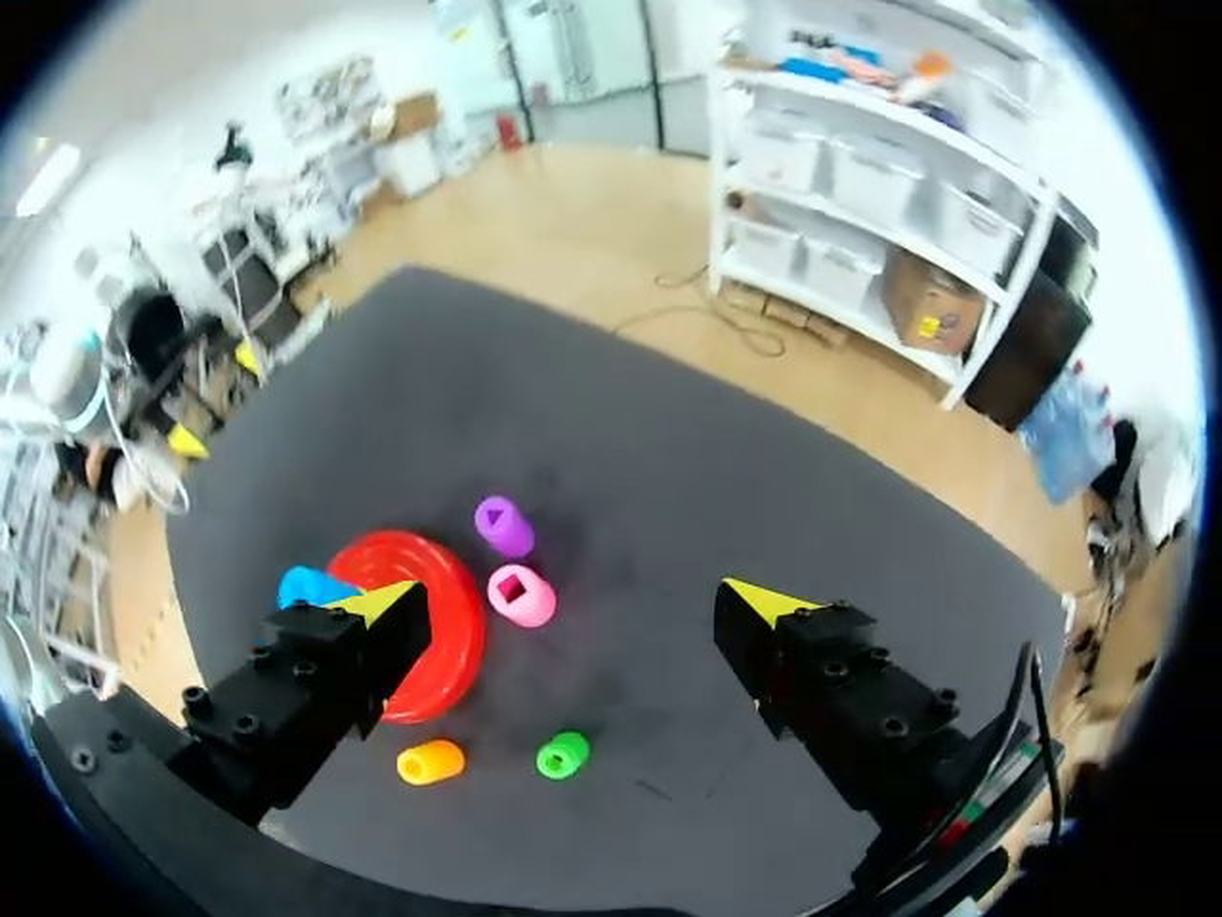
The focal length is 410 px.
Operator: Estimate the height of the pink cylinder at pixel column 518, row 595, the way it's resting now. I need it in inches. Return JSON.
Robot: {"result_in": 2}
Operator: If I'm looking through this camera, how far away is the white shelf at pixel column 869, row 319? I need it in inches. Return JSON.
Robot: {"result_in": 47}
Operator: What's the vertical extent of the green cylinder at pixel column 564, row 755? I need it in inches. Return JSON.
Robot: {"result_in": 2}
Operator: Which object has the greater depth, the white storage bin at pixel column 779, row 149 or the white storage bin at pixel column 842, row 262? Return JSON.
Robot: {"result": "white storage bin at pixel column 842, row 262"}
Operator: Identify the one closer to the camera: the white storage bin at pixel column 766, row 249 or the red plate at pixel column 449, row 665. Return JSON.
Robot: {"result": "red plate"}
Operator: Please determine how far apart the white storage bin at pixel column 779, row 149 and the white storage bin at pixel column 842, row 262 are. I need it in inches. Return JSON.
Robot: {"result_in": 18}
